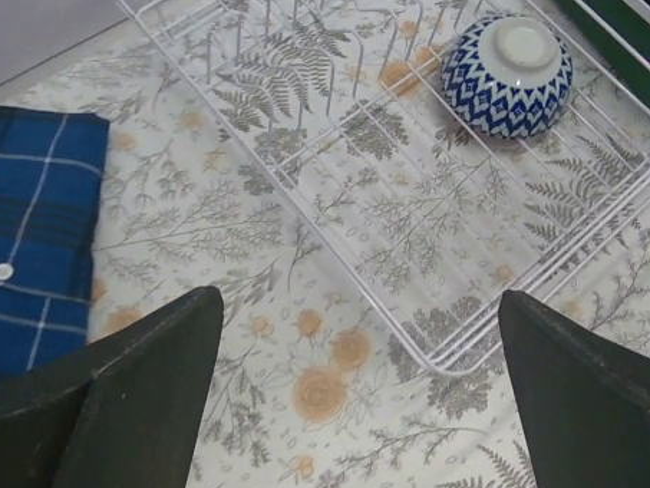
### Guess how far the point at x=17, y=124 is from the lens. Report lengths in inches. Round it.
I'd estimate 19 inches.

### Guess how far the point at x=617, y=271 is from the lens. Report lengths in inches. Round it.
I'd estimate 18 inches.

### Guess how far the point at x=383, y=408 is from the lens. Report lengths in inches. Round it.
I'd estimate 17 inches.

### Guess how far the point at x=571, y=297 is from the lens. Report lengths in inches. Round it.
I'd estimate 18 inches.

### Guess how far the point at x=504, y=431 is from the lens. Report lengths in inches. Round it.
I'd estimate 17 inches.

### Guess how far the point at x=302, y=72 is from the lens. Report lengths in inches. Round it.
I'd estimate 20 inches.

